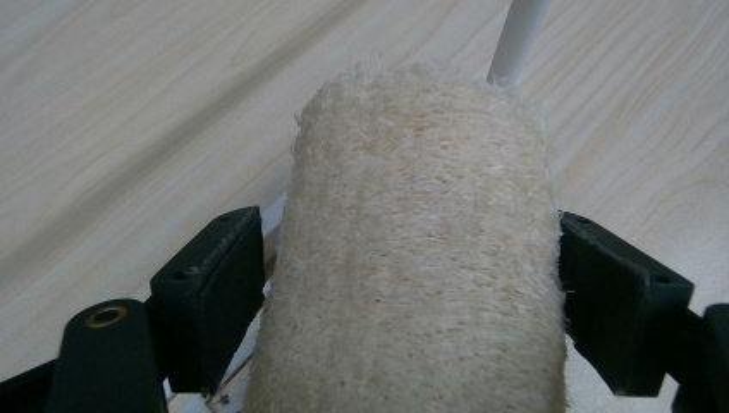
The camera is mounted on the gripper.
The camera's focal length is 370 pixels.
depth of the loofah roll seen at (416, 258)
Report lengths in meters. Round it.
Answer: 0.06 meters.
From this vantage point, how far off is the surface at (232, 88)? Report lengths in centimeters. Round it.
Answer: 16 centimeters.
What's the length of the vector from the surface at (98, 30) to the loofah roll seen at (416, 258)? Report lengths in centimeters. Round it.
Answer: 20 centimeters.
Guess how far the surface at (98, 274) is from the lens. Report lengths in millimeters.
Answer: 129 millimeters.
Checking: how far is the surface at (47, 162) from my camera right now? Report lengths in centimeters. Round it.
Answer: 15 centimeters.
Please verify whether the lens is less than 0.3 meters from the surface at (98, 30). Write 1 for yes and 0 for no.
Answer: 1
